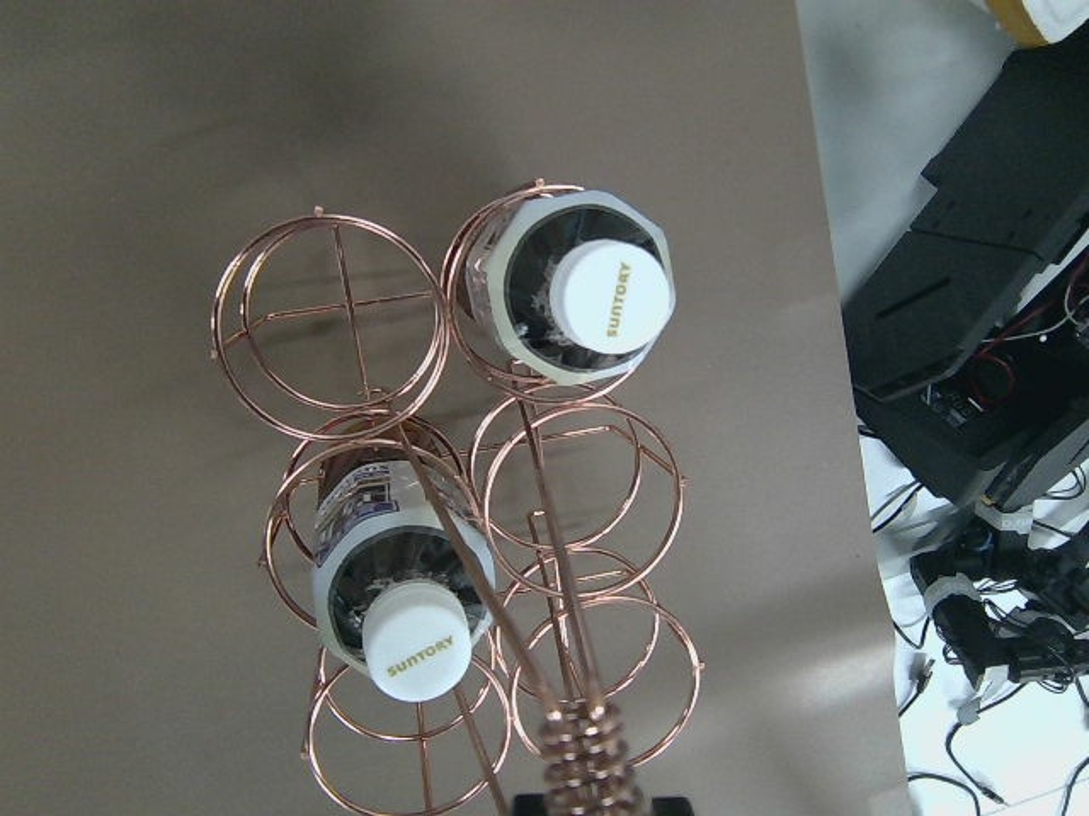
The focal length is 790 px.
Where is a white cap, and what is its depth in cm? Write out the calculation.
Location: (417, 645)
Opposite edges: (399, 583), (433, 697)
Apparent span = √((433 − 399)² + (697 − 583)²) = 119 px
Actual span ≈ 3.7 cm
Depth = focal length × actual span ÷ apparent span = 790 × 3.7 ÷ 119 = 24.6 cm
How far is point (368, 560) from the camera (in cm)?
26.9
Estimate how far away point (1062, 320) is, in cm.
52.4
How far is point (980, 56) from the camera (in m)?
0.54
